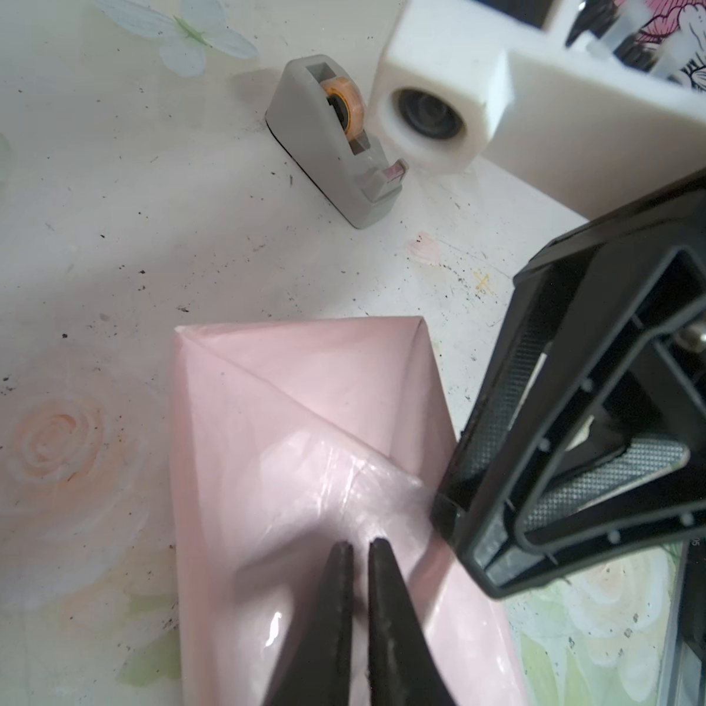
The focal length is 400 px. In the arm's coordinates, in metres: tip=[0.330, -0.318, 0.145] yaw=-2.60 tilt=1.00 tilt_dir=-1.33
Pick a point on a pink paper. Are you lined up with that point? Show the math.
Pink paper: at (315, 437)
Going straight down, the gripper lands at: (249, 564)
Offset right in the picture ≈ -0.012 m (measured in the arm's xy plane; from this camera angle, the point appears right of the landing spot)
Offset up in the picture ≈ 0.028 m
Picture right, in the arm's axes = (cos(yaw), sin(yaw)) = (cos(-2.60), sin(-2.60)) = (-0.857, -0.516)
Picture up, in the arm's axes = (-sin(yaw), cos(yaw)) = (0.516, -0.857)
Move = offset right × picture right + offset up × picture up = -0.012 × (-0.857, -0.516) + 0.028 × (0.516, -0.857) = (0.025, -0.018) m
Target = tip + move = (0.330, -0.318) + (0.025, -0.018) = (0.355, -0.336) m
Length of the move = √(0.025² + (-0.018)²) = 0.031 m
Lined up (within 0.02 m)? 0.031 ≥ 0.02, so no
